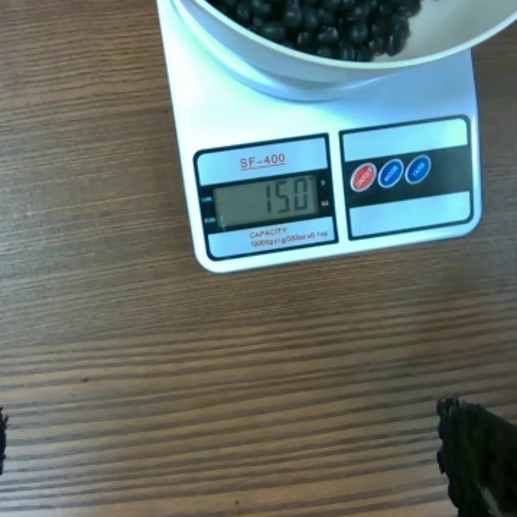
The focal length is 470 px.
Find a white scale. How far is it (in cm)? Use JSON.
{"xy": [341, 175], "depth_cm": 23.7}
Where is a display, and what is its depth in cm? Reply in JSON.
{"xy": [275, 200], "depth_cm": 23.6}
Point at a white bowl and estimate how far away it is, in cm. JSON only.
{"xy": [457, 20], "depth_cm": 18.9}
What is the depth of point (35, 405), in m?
0.255
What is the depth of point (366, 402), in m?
0.266
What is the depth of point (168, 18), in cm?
22.9
